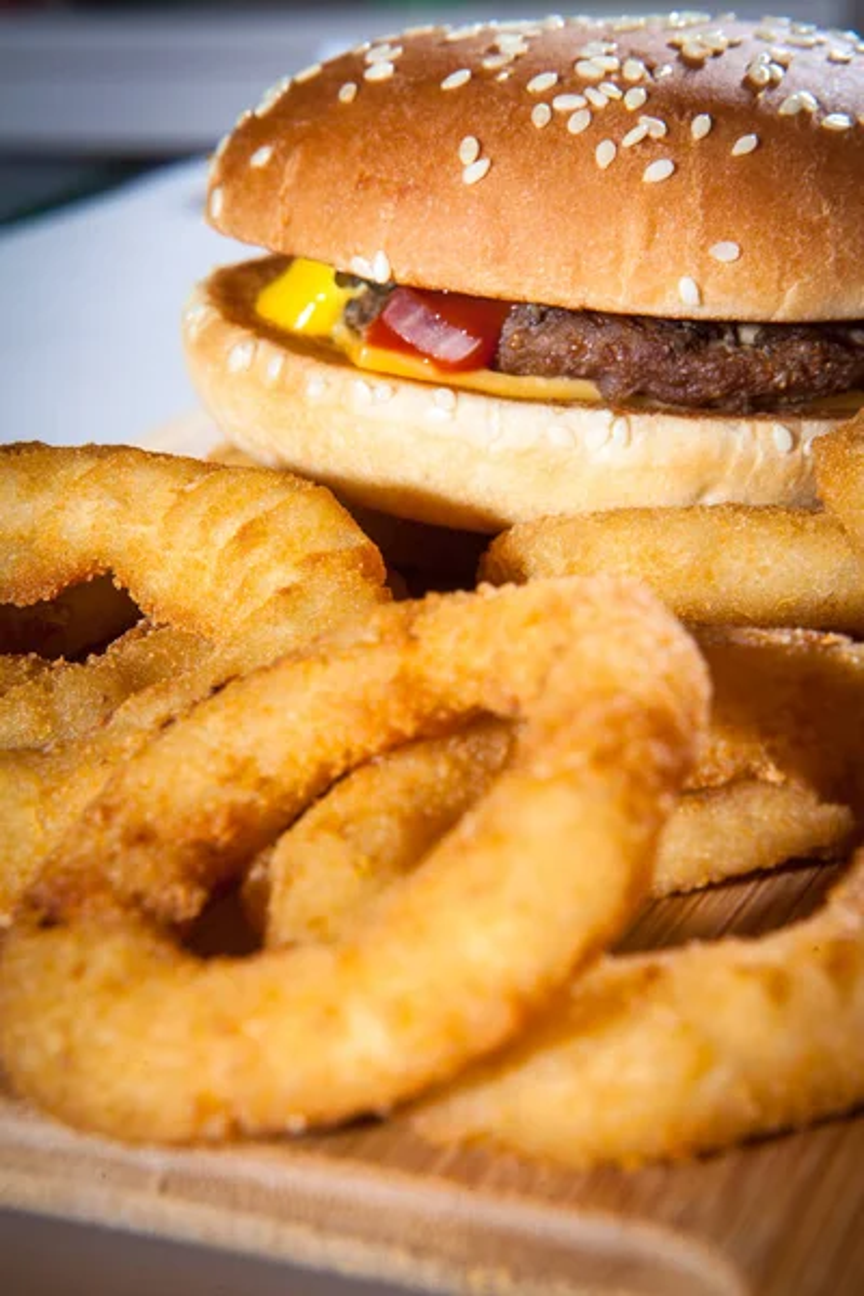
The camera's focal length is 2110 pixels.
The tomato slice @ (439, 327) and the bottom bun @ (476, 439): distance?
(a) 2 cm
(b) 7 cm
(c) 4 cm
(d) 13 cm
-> (a)
